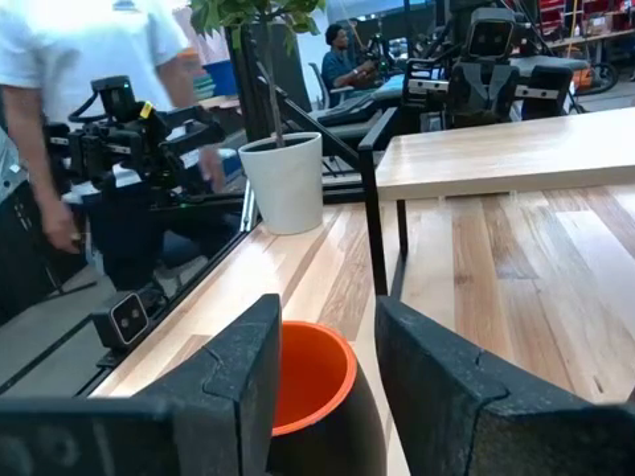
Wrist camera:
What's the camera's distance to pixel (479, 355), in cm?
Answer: Around 7.3 cm.
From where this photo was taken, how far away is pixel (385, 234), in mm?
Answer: The camera is 618 mm from pixel (385, 234).
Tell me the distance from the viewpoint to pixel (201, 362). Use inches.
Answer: Looks like 2.7 in.
